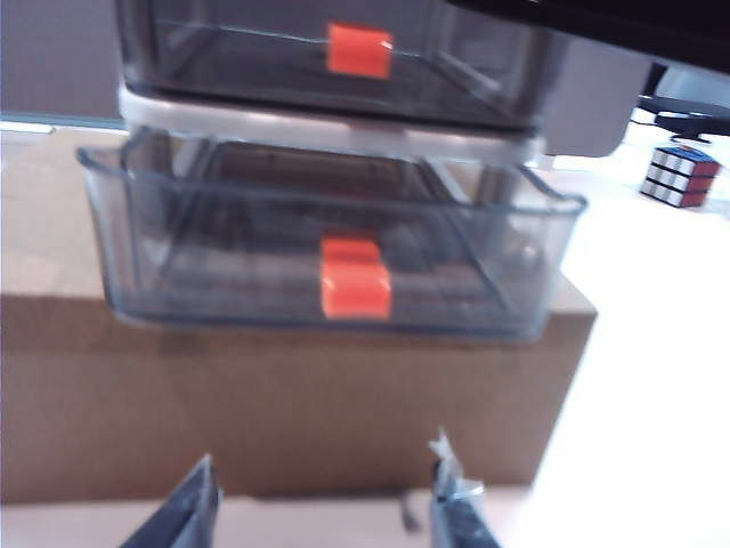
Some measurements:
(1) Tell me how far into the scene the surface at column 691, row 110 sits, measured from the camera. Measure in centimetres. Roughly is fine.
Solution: 100
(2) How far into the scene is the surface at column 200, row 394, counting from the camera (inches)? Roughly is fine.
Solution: 7
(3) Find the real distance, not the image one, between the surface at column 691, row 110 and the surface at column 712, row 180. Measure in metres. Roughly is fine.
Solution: 0.48
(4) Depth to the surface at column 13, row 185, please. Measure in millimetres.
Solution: 222
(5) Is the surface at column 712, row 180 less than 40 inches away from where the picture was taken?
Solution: yes
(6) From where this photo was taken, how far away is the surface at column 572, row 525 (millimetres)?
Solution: 222
